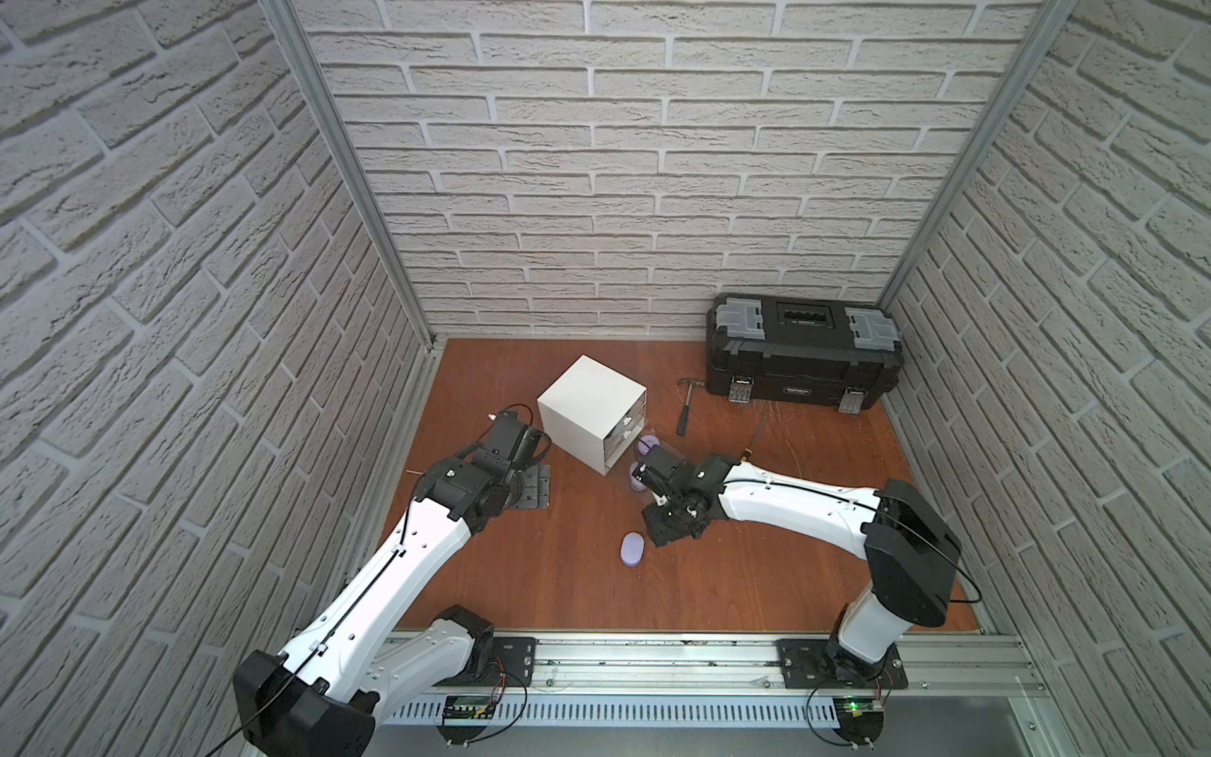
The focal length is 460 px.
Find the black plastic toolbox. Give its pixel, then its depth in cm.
(762, 346), 98.0 cm
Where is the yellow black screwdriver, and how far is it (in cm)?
(762, 416), 106.8 cm
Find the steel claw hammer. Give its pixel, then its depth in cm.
(690, 383), 112.0 cm
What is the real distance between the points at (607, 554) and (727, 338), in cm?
51.1
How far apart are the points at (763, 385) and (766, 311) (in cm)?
16.9
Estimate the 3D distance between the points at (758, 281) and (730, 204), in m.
0.22
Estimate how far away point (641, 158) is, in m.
0.89
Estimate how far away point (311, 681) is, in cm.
38.2
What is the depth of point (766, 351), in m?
0.98
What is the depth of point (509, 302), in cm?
117.5
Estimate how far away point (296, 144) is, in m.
0.77
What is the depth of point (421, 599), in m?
0.48
